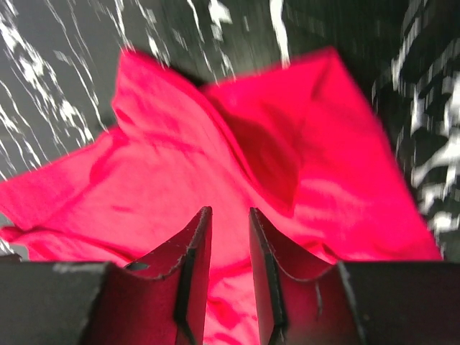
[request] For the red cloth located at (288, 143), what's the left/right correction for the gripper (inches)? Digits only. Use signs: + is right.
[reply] +1.5
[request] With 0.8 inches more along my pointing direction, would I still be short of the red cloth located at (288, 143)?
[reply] yep
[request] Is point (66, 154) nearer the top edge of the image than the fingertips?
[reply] yep
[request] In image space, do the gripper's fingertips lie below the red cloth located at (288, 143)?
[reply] yep
